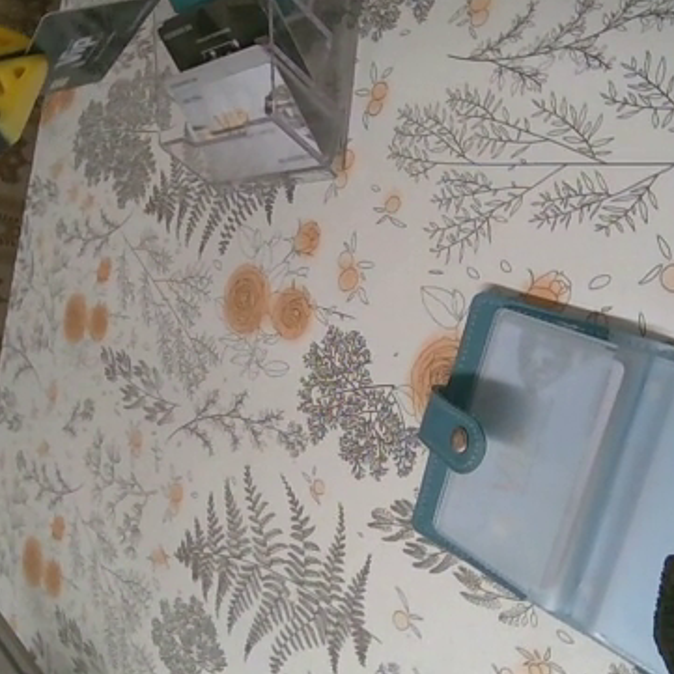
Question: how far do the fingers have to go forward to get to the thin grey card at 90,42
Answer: 0.268 meters

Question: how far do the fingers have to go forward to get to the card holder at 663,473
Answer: 0.119 meters

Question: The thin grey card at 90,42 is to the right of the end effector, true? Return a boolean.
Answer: false

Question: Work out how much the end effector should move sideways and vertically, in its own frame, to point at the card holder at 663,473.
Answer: right: 0.118 meters and down: 0.070 meters

